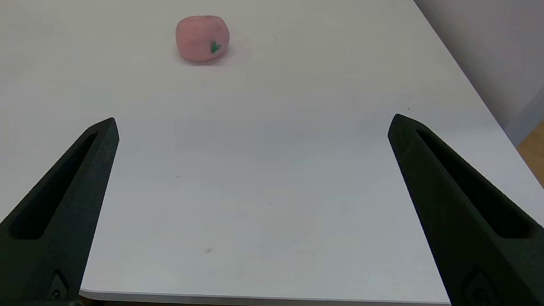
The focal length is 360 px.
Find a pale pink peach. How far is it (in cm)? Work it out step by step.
Location: (200, 31)
Edge pixels: (176, 38), (229, 38)
Size in the image = 229 − 176 = 53 px
Actual size ≈ 6.2 cm
Depth = focal length × actual size / size in the image = 360 × 6.2 / 53 = 42.1 cm
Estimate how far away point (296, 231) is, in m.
0.273
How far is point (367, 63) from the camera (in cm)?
42.6
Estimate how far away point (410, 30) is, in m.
0.481
